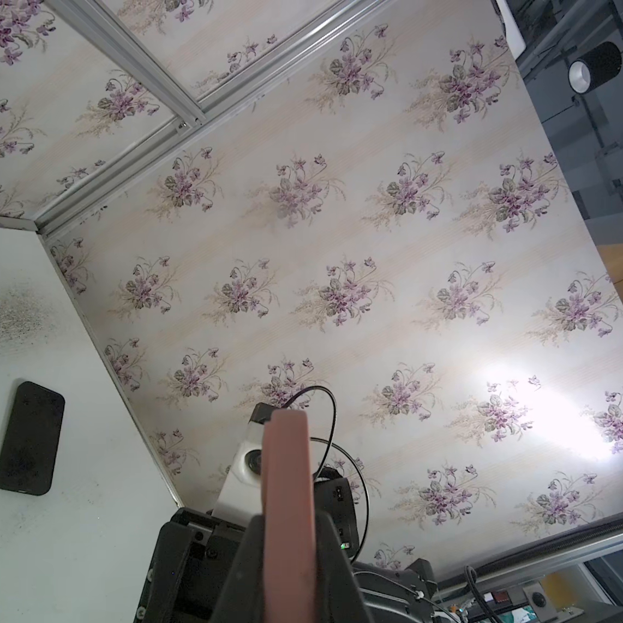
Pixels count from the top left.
Question: How long is the black phone located at (27, 453)? Roughly is fine.
Answer: 15 cm

